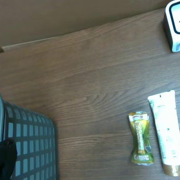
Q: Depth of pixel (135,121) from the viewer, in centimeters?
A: 43.3 cm
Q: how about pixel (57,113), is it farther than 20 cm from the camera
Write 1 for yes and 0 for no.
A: 1
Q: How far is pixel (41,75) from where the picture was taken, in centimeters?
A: 61.3 cm
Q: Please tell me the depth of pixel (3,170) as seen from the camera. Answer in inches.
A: 3.3 in
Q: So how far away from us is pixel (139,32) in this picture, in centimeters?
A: 53.2 cm
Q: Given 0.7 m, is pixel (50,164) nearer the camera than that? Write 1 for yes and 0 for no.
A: 1
